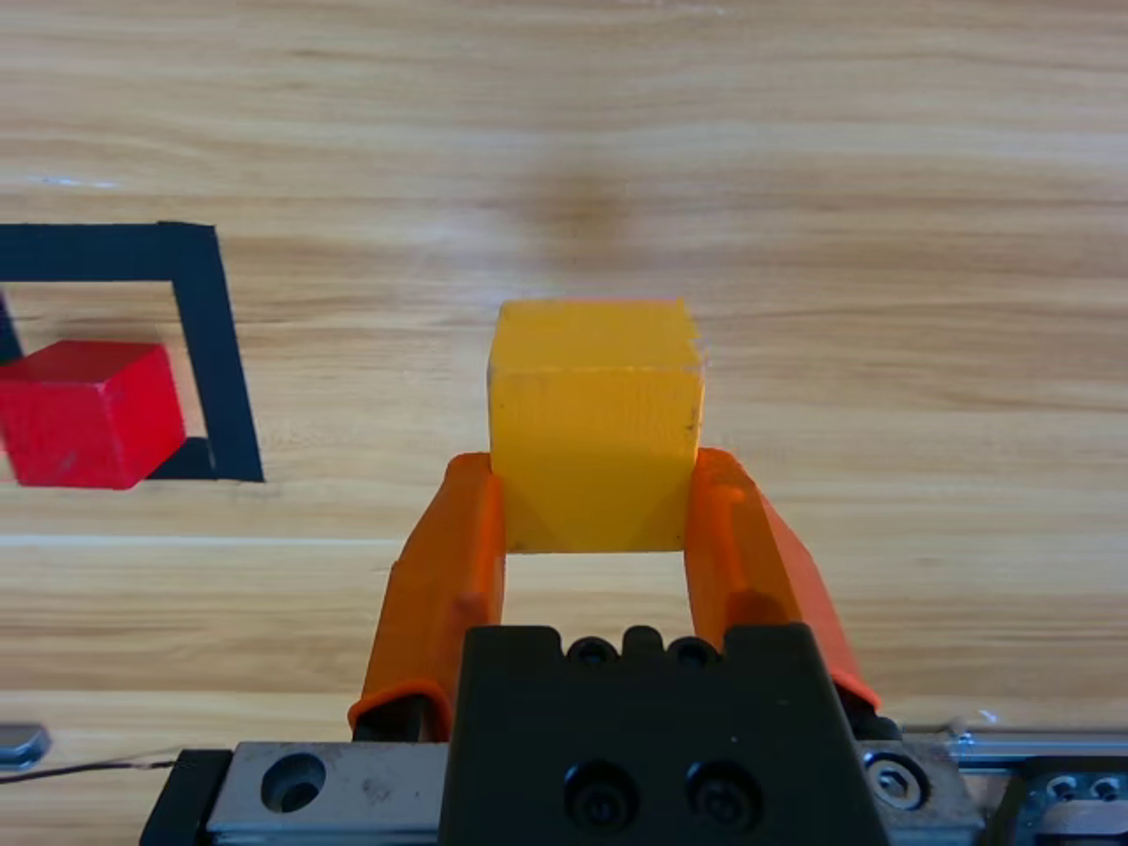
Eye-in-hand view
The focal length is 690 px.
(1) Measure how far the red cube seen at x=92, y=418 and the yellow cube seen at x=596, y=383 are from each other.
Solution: 18.6 centimetres
